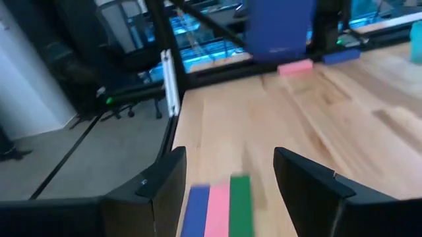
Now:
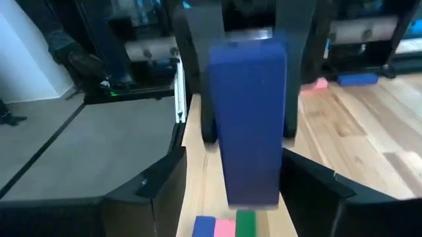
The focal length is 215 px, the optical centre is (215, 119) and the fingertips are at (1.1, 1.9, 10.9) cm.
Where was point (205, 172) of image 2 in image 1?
[199, 151]
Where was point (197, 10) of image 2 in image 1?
out of view
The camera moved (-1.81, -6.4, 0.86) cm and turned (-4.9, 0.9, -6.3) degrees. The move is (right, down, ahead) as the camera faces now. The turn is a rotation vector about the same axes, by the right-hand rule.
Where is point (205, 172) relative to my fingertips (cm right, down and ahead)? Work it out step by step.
In image 1: (199, 151)
Lens distortion: small
With the camera's turn undone = (199, 151) rotated by (4.9, -0.9, 6.3) degrees = (193, 130)
Parallax in y = 130 - 172 = -42 px
Pixels from centre = 130 - 119 = 11 px
Depth = (focal length * move down - pixels from centre * move ahead) / parallax = (215 * (-6.4) - 11 * 0.86) / (-42) = (-1376 - 9.46) / (-42) = -1385.46 / (-42) = 33.0 cm
Right of the camera: about -1.6 cm
Down from the camera: about 8.3 cm
From the fingertips = (right, down, depth) - fingertips = (-1.6, 8.3, 33.0) - (1.1, 1.9, 10.9) = (-2.7, 6.4, 22.1) cm
If I closed now, would that point be between the fingertips? no
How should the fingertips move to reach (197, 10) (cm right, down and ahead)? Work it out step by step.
In image 1: out of view, so can't triangulate
Estimated depth: about 10.9 cm
Right of the camera = (x - centre x) * depth / focal length = (197 - 215) * 10.9 / 215 = -0.9 cm
Down from the camera = (y - centre y) * depth / focal length = (10 - 119) * 10.9 / 215 = -5.5 cm
From the fingertips = (right, down, depth) - fingertips = (-0.9, -5.5, 10.9) - (1.1, 1.9, 10.9) = (-2.0, -7.4, 0.0) cm
If I closed now, would that point be between the fingertips? no
